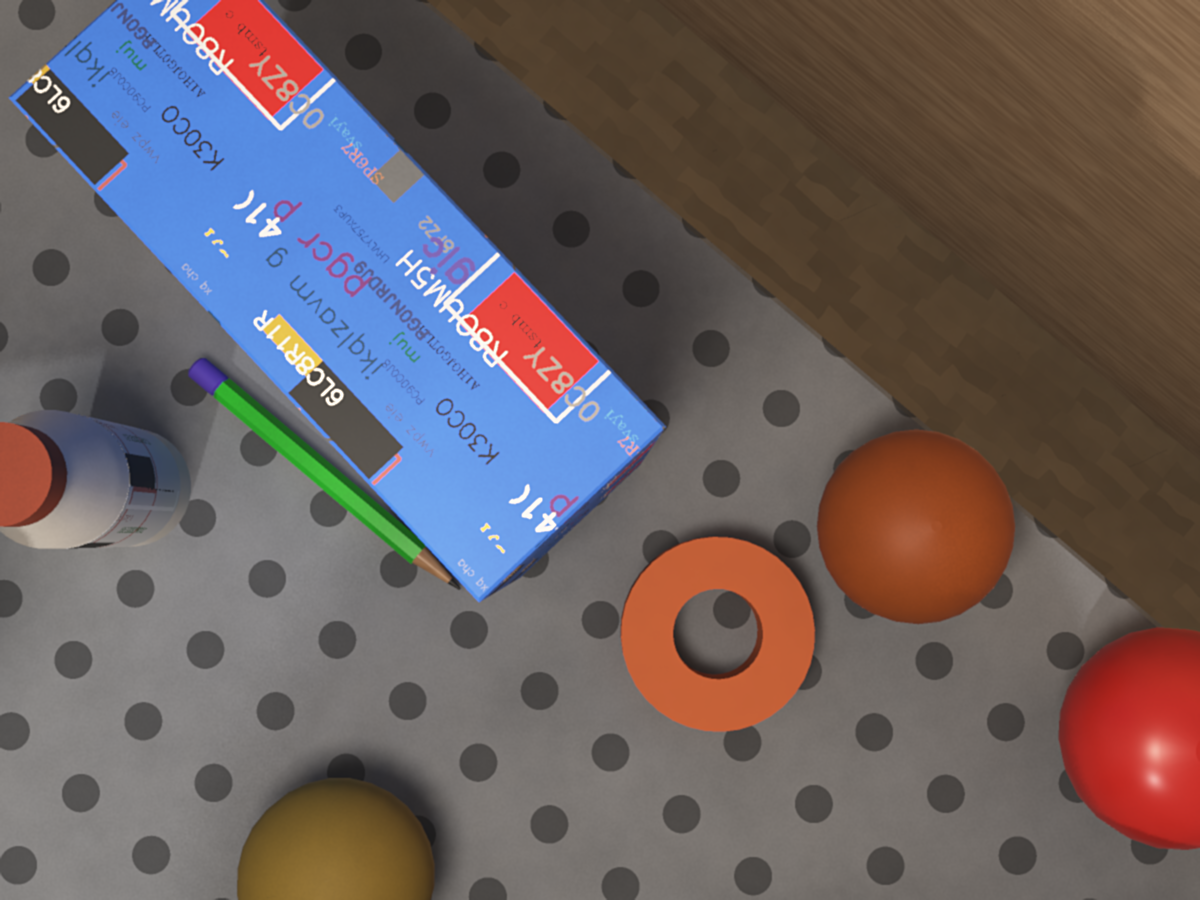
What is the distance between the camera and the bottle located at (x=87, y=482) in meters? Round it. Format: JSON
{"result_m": 0.46}
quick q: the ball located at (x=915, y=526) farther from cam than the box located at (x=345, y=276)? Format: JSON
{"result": true}
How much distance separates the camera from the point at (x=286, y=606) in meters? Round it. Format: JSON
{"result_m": 0.56}
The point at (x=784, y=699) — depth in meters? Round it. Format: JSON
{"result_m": 0.54}
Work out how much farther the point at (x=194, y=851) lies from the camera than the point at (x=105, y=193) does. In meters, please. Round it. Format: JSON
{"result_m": 0.19}
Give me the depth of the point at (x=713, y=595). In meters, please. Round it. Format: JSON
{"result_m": 0.56}
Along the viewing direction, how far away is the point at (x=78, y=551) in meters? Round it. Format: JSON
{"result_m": 0.56}
